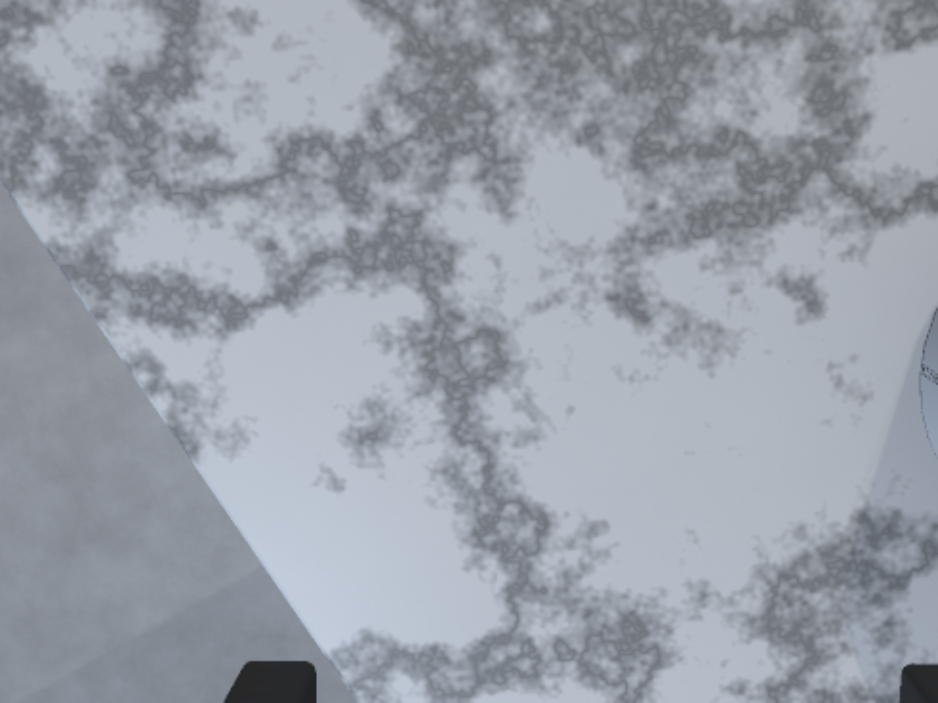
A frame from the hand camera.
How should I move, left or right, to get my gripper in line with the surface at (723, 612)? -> right
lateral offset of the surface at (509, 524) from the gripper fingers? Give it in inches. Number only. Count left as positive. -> 0.5
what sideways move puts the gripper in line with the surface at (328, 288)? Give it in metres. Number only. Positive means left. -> 0.054
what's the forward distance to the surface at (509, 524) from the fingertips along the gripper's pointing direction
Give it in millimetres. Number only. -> 118
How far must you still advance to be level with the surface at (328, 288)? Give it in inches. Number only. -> 4.6
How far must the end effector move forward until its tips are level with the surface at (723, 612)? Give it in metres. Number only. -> 0.118
